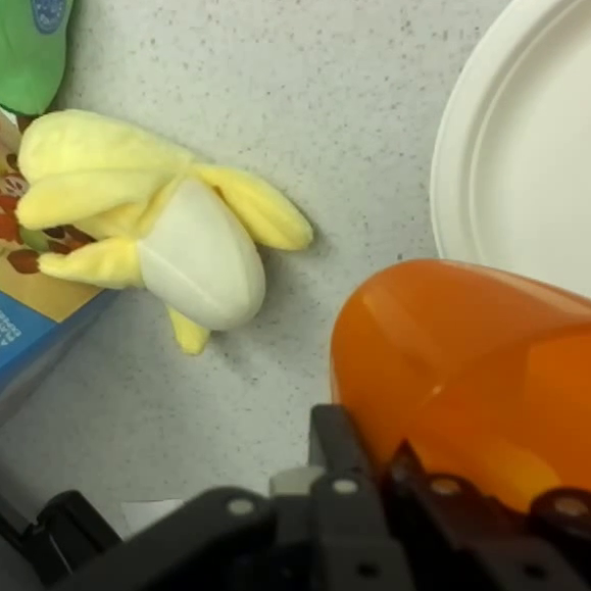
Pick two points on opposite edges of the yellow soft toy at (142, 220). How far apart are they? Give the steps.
Real span ≈ 12.3 cm
Opposite edges: (20, 153), (265, 288)
Apparent span = √((265 - 20)² + (288 - 153)²) = 280 px
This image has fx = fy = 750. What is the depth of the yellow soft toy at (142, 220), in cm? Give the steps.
Distance = focal length · real span / apparent span = 750 · 12.3 / 280 = 32.9 cm
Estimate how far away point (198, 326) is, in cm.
34.6
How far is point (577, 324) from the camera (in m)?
0.136
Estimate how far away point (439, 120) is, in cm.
28.3
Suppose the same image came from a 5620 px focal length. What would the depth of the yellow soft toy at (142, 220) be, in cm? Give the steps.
Distance = focal length · real span / apparent span = 5620 · 12.3 / 280 = 246.9 cm
